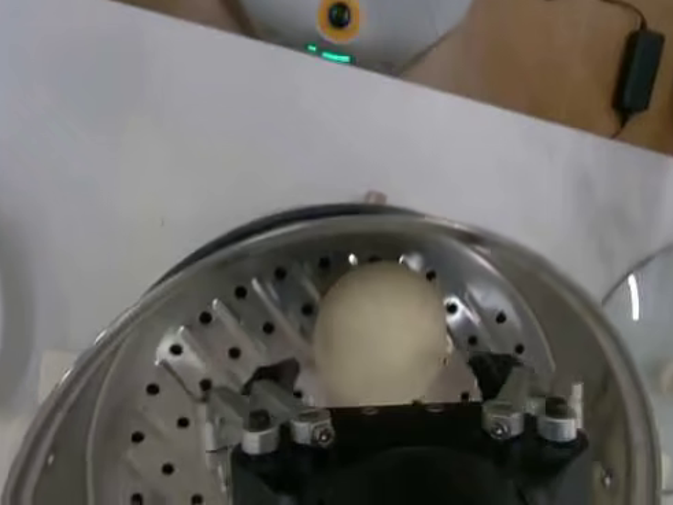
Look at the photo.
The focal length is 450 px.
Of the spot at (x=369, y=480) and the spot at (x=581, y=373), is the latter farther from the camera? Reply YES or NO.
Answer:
YES
